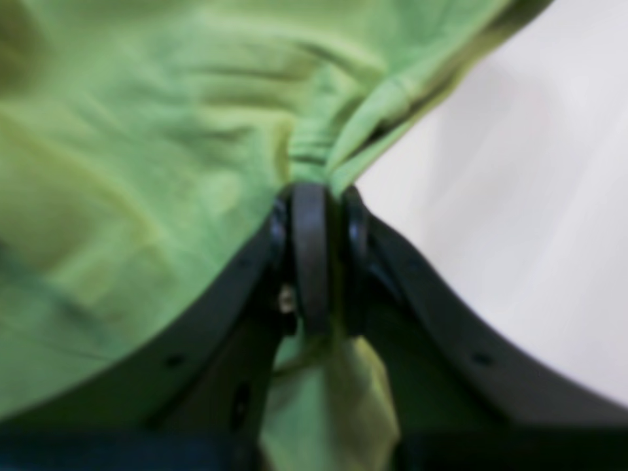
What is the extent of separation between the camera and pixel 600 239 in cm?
16.9

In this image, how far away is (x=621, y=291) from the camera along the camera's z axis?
0.572 ft

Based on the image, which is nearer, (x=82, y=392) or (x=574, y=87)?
(x=82, y=392)

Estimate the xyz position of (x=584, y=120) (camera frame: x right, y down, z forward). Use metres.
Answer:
(0.125, -0.054, 0.159)

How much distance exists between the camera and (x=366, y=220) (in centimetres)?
9.6

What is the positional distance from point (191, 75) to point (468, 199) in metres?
0.121

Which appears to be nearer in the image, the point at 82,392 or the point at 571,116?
the point at 82,392

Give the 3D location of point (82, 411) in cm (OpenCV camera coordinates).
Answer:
(-3.1, 2.3, 4.9)

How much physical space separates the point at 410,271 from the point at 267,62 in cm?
8.7

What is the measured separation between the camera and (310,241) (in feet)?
0.310

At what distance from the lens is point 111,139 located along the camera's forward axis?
12.5cm

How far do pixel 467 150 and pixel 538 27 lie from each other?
0.061m

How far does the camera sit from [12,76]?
11.9cm

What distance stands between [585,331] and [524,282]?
1.82 inches

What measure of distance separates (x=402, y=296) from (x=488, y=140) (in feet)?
0.374

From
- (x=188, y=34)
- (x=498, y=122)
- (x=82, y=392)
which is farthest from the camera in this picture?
(x=498, y=122)

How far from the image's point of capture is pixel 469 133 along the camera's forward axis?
15.3 centimetres

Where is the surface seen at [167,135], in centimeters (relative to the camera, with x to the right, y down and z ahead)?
(-5.0, -3.4, 12.5)

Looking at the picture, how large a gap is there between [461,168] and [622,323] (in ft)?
0.405

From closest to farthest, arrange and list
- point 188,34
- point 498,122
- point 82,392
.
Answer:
point 82,392 < point 188,34 < point 498,122

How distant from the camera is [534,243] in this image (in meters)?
0.164

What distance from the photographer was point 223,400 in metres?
0.064
